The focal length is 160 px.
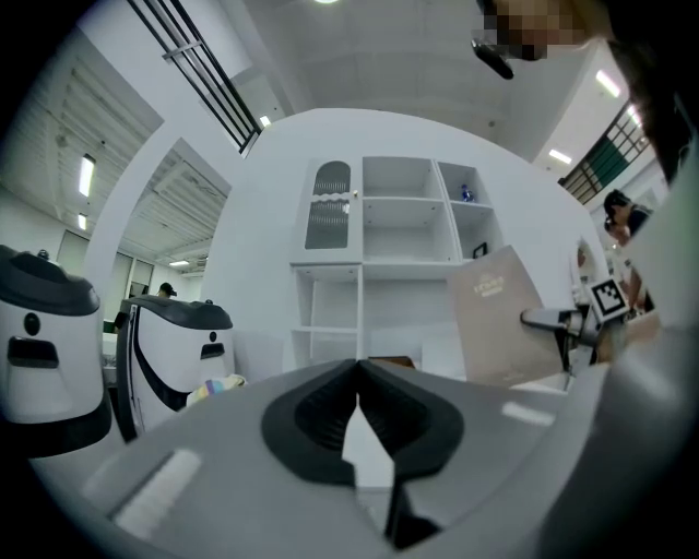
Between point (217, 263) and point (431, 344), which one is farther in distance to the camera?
point (217, 263)

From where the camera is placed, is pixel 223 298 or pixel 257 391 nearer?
pixel 257 391

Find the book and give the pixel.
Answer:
(497, 318)

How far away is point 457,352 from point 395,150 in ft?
5.346

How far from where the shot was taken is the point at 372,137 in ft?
4.360

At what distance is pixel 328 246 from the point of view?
2.264 ft

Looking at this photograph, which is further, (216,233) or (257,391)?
(216,233)

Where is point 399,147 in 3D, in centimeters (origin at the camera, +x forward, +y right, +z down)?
(123.5, 41.7, -119.2)

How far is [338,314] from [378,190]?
84.5 centimetres

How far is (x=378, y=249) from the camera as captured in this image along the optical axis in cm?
93.7

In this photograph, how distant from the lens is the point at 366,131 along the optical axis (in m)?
1.374

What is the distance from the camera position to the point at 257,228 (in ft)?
3.986

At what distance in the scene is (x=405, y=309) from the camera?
2.874 feet

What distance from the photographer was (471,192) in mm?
858

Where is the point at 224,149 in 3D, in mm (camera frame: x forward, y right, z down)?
(1241, -1406, -1425)

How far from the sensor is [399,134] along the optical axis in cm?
130.3

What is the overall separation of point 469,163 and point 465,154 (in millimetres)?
142

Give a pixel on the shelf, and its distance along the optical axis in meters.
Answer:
(404, 229), 0.955 meters

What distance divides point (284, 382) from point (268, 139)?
107.01 inches
